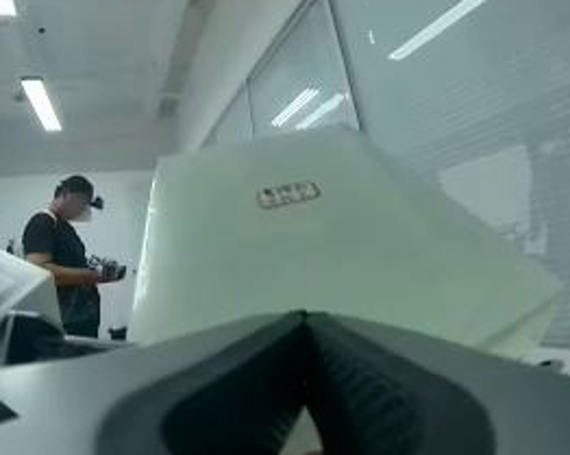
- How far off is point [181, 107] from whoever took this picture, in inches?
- around 162.6 inches
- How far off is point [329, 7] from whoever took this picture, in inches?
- around 49.5 inches
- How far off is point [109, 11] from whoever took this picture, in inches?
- around 96.5 inches
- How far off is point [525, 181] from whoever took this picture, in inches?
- around 28.6 inches
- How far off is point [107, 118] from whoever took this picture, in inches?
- around 172.0 inches
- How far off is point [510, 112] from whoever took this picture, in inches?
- around 28.2 inches
